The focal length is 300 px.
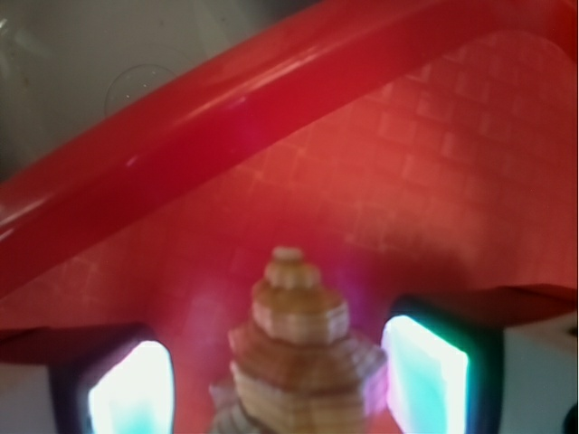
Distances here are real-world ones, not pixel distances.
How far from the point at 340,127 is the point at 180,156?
0.125ft

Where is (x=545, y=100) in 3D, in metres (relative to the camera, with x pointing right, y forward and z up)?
(0.071, 0.070, 0.032)

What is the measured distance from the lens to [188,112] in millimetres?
58

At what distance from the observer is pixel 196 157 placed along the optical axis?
0.065 metres

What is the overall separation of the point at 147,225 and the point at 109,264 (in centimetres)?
1.4

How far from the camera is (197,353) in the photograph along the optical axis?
0.073m

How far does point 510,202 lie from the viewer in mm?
71

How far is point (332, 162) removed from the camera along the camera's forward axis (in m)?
0.072

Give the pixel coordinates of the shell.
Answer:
(298,357)

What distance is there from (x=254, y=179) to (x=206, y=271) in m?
0.025

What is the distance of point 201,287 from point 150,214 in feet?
0.071

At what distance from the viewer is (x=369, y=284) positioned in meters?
0.072

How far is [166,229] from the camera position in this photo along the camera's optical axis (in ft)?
0.237

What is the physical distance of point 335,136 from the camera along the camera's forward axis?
7.2 centimetres

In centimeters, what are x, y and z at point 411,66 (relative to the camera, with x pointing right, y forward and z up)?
(3.3, 7.0, 3.8)
